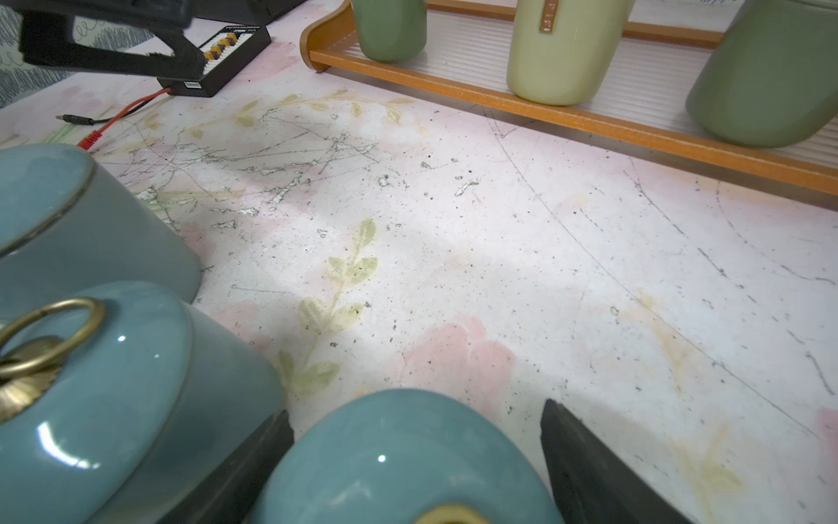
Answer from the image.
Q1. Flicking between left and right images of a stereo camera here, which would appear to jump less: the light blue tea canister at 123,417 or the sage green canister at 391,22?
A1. The sage green canister.

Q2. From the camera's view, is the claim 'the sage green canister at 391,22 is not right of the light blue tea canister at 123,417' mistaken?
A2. Yes.

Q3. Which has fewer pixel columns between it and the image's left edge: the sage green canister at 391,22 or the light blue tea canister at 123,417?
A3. The light blue tea canister.

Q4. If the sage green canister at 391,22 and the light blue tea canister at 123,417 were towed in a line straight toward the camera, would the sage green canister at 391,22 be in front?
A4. No.

